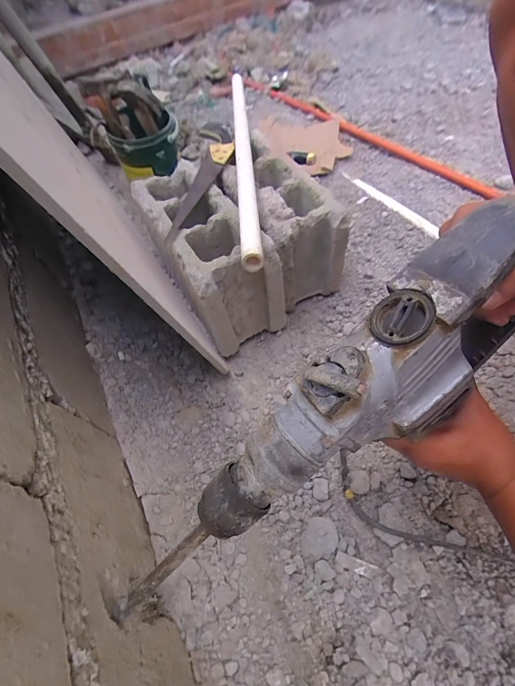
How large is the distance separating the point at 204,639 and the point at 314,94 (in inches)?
68.47

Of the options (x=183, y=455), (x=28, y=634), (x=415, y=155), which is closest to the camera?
(x=28, y=634)

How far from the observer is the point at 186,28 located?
1858 millimetres

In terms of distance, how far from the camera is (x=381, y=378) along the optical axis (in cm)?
23.0

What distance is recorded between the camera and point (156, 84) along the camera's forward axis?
1599 millimetres

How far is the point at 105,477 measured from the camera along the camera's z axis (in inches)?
16.58

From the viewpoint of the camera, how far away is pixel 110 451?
491 millimetres

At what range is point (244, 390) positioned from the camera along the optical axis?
61.4 cm

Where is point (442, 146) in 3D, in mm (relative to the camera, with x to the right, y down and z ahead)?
(590, -613, 1066)

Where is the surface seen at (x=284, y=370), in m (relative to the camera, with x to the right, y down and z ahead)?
(0.055, 0.060, 0.636)

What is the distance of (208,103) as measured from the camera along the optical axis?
1461mm

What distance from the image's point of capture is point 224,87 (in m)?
1.471

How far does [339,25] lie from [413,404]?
7.583 ft

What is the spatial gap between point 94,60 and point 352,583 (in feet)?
8.344

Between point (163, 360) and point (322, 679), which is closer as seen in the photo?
point (322, 679)

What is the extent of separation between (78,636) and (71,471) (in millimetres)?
162

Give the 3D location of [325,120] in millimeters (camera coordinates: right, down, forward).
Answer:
(238, -760, 1183)

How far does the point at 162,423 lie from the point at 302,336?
0.327m

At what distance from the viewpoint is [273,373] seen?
63.3 cm

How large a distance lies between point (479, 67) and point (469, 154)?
0.586 metres

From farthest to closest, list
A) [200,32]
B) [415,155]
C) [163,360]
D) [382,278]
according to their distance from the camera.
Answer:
[200,32] → [415,155] → [382,278] → [163,360]

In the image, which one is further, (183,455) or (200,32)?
(200,32)
